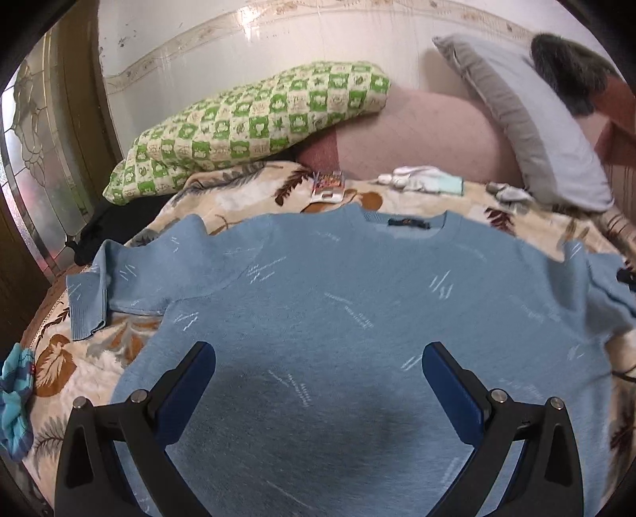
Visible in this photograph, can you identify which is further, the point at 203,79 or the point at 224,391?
the point at 203,79

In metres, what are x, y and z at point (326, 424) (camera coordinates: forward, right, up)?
(0.147, 0.007, -0.105)

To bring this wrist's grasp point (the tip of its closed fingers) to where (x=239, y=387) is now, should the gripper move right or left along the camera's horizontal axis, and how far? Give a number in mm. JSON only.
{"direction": "left", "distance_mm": 61}

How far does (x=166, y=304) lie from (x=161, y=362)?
0.261 ft

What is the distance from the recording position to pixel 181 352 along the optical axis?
0.192 meters

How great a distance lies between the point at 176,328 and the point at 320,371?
14.9 centimetres

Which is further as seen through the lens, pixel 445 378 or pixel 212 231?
pixel 212 231

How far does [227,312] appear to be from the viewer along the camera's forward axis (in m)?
0.232

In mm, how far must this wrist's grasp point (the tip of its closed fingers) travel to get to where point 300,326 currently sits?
91

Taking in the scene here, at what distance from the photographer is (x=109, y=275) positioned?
29.6 cm

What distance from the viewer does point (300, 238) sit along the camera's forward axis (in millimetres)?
321

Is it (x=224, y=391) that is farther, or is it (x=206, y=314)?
(x=206, y=314)

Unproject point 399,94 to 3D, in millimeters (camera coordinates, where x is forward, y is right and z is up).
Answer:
(441, 197, 427)

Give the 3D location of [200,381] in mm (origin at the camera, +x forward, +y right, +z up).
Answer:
(87, -49, -46)

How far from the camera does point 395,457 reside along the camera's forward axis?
0.120m

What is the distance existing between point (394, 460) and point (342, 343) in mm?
109

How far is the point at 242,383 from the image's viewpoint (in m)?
0.174

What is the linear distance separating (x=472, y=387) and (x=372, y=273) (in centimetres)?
20.2

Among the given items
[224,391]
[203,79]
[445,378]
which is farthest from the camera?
[203,79]

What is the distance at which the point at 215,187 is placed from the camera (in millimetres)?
473

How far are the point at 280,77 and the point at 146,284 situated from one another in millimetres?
496

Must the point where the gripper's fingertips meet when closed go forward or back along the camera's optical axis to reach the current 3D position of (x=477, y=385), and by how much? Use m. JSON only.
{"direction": "back", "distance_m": 0.064}

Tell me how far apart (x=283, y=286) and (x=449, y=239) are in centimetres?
22.9

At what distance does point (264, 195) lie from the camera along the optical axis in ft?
1.435

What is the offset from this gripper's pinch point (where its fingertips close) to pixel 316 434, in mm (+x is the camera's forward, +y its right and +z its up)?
(10, 0, -75)

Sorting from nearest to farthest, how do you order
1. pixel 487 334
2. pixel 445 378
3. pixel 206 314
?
pixel 445 378 < pixel 487 334 < pixel 206 314

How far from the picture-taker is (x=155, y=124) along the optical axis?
0.741m
